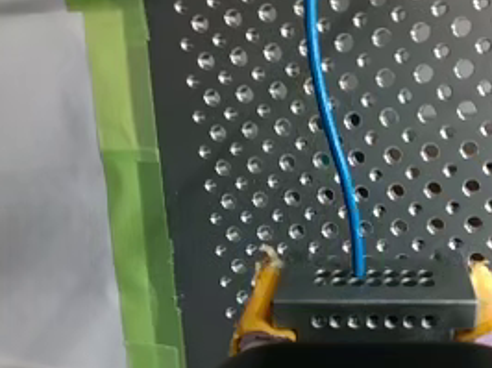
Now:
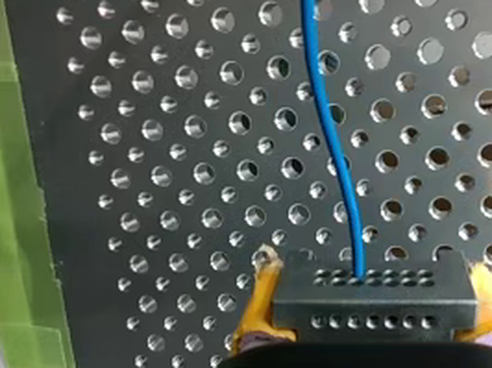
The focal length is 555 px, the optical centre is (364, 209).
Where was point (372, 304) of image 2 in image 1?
moved
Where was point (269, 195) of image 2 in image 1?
[344, 248]
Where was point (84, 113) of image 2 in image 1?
[207, 186]
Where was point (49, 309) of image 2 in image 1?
[169, 332]
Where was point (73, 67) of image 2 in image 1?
[201, 153]
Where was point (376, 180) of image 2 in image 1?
[425, 239]
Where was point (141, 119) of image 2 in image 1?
[251, 191]
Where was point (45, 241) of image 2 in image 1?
[171, 279]
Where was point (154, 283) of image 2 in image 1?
hidden
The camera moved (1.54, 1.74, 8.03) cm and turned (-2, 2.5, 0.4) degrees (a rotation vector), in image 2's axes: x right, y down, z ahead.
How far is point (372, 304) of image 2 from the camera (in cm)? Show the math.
Match in image 1: it moved, so can't triangulate
Depth ≈ 11.1 cm
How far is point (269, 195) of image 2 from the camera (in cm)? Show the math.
Match in image 1: (344, 248)
Lens distortion: small
Without the rotation = (344, 248) rotated by (2, -2.5, -0.4) degrees = (320, 229)
Disparity in x = 320 - 269 = 51 px
Pixels from centre = 320 - 364 = -44 px
Depth = (focal length * move right - pixels from centre * move ahead) / disparity = (555 * 1.54 - (-44) * 8.03) / 51 = (854.7 - (-353.32)) / 51 = 1208.02 / 51 = 23.7 cm
